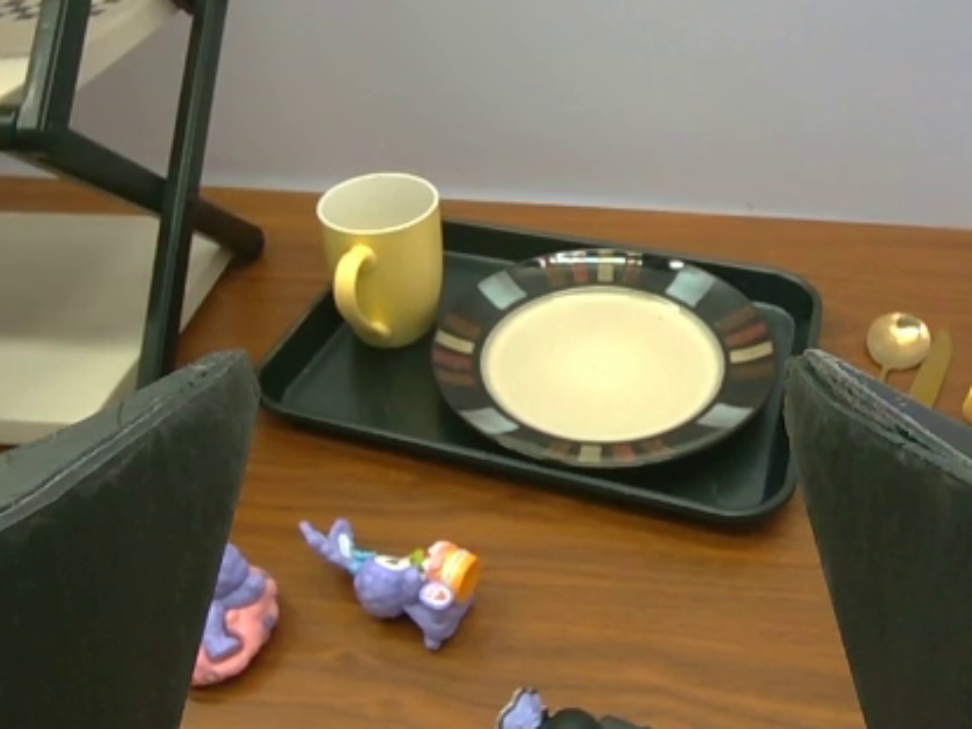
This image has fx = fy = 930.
Measured along its longest side, the mug at (380,219) is about 119 mm.
The z-distance from the camera to the purple bunny at (392,584) is 445 mm.
From where the picture was taken, the black tray is about 615 mm away.
